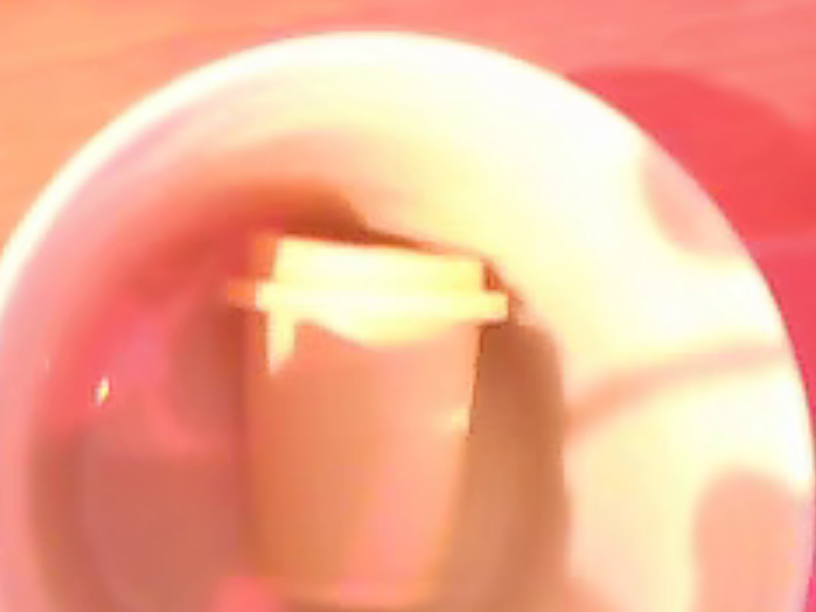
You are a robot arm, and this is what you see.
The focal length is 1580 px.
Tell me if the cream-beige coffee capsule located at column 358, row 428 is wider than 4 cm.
nope
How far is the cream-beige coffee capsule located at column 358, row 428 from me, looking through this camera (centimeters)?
It's 18.4 cm away.
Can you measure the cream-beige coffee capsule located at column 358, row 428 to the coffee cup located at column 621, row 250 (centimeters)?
My estimate is 4.0 cm.
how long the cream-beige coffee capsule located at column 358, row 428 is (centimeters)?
It comes to about 4.2 cm.
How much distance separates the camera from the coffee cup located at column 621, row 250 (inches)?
About 6.6 in.
